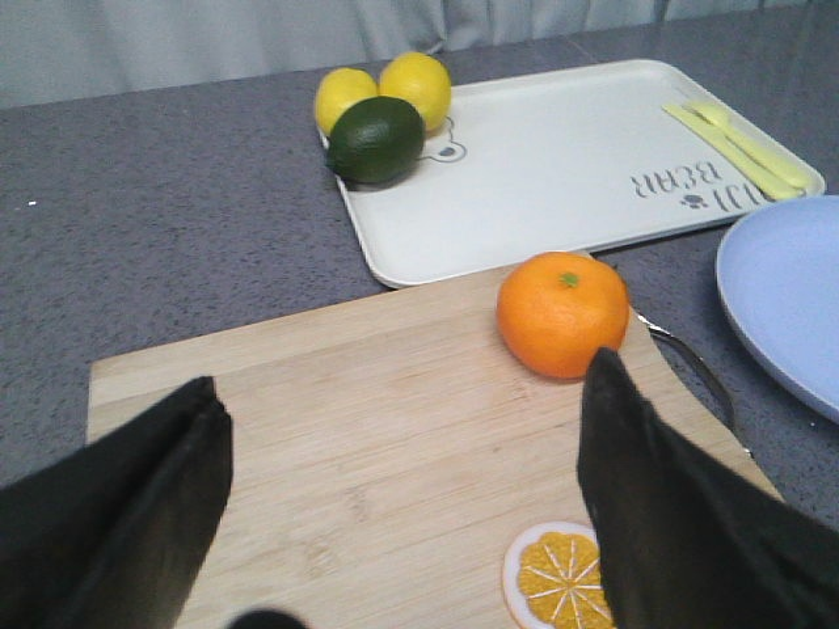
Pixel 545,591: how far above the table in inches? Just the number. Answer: 0.8
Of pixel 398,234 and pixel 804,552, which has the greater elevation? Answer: pixel 804,552
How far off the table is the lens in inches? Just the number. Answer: 12.3
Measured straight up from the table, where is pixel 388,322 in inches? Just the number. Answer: 0.7
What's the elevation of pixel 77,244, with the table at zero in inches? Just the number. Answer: 0.0
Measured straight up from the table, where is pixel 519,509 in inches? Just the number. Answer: 0.6
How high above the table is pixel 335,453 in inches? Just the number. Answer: 0.6
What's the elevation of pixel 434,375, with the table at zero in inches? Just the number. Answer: 0.6
